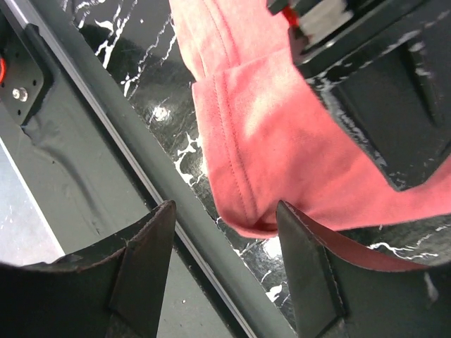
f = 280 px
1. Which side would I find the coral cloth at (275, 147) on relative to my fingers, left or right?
For the coral cloth at (275, 147), it's right.
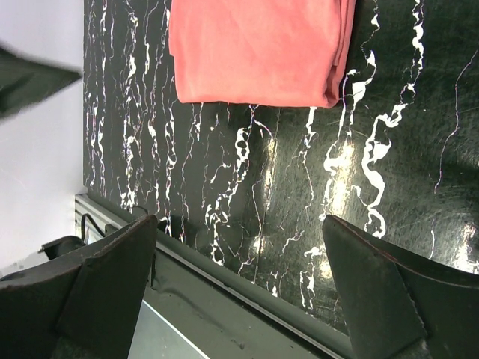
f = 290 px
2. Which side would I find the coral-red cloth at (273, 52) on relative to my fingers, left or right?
For the coral-red cloth at (273, 52), it's right.
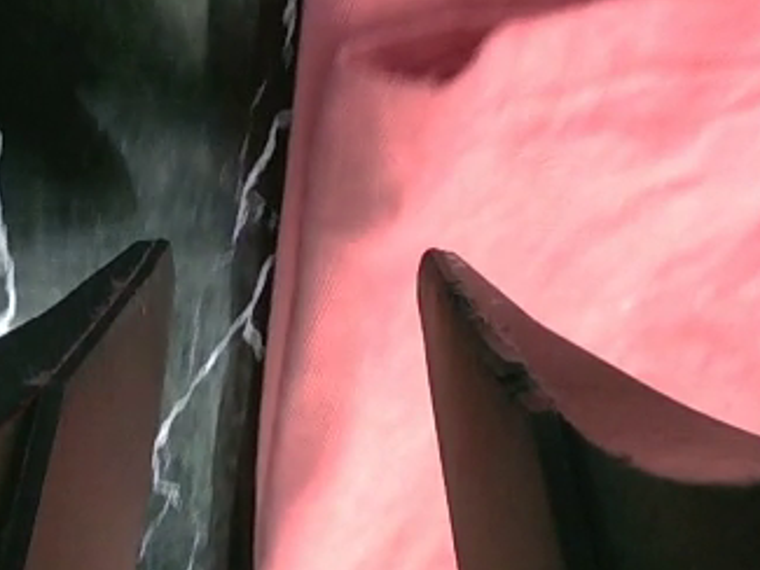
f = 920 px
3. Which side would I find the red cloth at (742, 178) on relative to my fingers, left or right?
For the red cloth at (742, 178), it's right.
